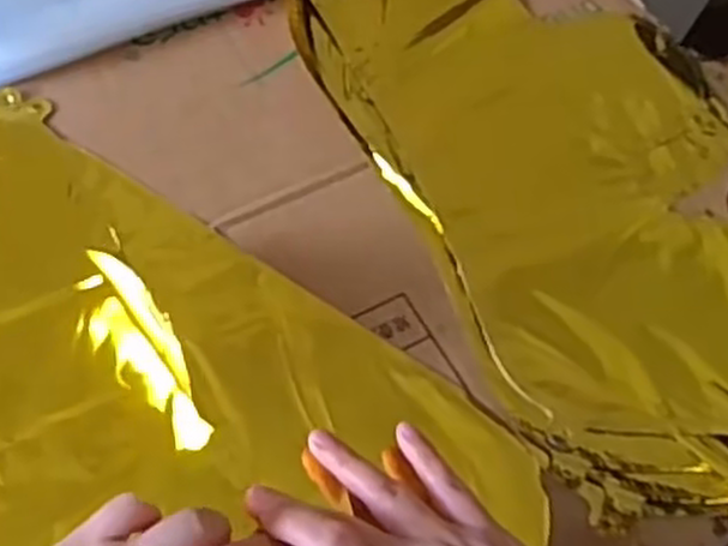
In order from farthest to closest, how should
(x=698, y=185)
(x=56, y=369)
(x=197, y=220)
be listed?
(x=698, y=185) > (x=197, y=220) > (x=56, y=369)

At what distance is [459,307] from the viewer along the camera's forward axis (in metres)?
0.495

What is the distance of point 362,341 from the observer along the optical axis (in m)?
0.477

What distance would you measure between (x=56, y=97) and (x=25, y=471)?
216mm

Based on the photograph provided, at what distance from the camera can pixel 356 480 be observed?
0.425m

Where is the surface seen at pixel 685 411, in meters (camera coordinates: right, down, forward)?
(0.151, 0.066, 0.492)

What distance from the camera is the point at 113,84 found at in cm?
53.0

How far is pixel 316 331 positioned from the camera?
1.551 feet

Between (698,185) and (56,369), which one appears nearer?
(56,369)

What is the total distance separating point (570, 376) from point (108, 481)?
0.230 metres

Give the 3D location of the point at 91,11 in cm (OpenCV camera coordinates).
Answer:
(-16.3, -15.7, 54.0)

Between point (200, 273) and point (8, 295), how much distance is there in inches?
3.85

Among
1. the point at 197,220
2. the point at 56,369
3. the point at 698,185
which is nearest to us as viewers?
the point at 56,369

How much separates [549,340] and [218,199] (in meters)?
0.183

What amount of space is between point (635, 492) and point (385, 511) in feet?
0.413

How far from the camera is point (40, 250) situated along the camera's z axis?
0.469m

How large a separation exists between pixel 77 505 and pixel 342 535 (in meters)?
0.123

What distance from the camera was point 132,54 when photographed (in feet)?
1.784

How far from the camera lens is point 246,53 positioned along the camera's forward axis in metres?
0.551

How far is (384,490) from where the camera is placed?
0.418 metres

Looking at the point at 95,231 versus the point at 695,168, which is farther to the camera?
the point at 695,168

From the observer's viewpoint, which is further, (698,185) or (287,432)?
(698,185)

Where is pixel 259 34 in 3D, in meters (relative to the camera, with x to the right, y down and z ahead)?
(-0.063, -0.144, 0.558)
